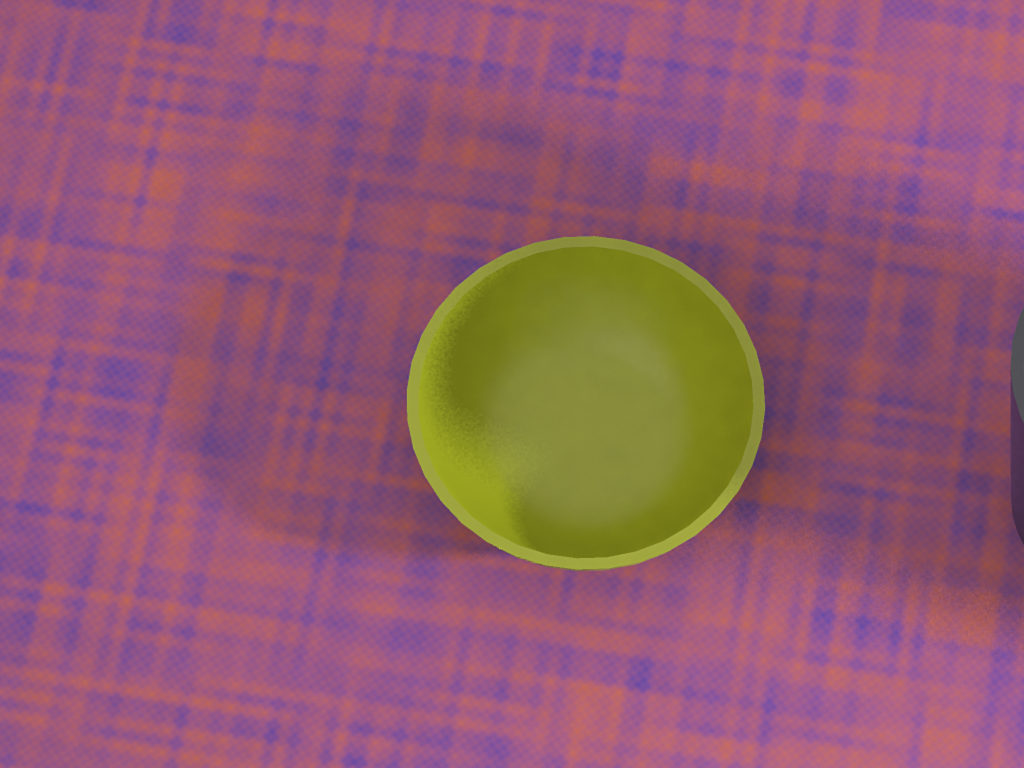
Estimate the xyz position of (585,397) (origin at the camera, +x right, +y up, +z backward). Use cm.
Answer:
(2.0, -0.4, -92.7)

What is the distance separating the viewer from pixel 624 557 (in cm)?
88.2

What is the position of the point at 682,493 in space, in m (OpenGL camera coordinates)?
(0.045, -0.029, -0.911)

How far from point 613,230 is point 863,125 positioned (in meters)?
0.077

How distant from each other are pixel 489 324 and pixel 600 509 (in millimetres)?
58

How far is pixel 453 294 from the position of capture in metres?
0.909

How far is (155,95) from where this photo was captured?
3.171ft

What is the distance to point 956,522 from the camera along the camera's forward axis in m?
0.917

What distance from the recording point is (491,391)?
0.925 meters

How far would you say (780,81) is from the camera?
966 mm

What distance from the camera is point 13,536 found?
91.8 centimetres

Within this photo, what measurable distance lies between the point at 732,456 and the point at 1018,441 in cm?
8.5

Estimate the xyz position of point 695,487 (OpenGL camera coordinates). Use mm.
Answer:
(48, -27, -909)

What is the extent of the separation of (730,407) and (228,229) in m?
0.150

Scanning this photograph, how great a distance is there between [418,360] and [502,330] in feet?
0.106

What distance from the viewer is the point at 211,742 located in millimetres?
897

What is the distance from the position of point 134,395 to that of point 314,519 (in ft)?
0.200

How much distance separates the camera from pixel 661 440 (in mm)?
922
